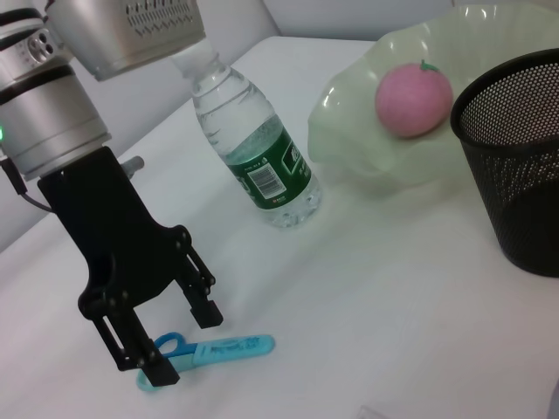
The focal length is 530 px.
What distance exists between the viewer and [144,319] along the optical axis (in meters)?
0.487

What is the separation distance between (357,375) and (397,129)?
224mm

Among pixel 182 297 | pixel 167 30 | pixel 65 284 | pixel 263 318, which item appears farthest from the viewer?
pixel 65 284

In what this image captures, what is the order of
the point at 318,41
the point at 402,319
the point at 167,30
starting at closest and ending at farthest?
the point at 167,30 → the point at 402,319 → the point at 318,41

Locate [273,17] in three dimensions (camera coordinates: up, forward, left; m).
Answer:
(0.317, 0.873, 0.019)

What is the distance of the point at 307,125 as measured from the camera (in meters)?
0.600

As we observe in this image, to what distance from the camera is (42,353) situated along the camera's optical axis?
0.530m

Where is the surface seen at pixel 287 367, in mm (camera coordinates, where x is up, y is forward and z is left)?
(-107, 362, -2)

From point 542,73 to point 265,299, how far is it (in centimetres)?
25.0

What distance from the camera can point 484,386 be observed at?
287 mm

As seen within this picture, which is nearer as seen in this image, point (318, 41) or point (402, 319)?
point (402, 319)

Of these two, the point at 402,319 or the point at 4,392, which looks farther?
the point at 4,392

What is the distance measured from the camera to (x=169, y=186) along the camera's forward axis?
0.663m

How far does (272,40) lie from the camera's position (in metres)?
0.867

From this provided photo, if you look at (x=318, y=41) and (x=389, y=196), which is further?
(x=318, y=41)

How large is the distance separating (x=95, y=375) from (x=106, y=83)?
1.630 ft

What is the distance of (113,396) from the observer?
16.96 inches

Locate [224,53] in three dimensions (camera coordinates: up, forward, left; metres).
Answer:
(0.260, 0.878, 0.100)

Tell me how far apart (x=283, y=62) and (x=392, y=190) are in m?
0.397

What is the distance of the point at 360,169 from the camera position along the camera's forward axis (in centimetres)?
40.6

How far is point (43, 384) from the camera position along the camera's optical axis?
19.31 inches

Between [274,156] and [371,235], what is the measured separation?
100 millimetres

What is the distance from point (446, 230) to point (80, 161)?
0.248m
